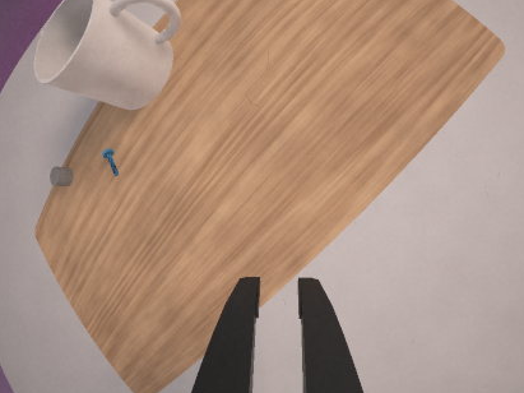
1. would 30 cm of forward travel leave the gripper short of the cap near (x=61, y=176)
no
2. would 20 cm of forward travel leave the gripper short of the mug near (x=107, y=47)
no
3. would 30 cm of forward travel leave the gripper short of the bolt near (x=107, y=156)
no
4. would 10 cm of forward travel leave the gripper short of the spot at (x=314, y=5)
yes
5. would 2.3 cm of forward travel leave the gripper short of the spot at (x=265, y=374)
no
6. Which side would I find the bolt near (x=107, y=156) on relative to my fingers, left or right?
left
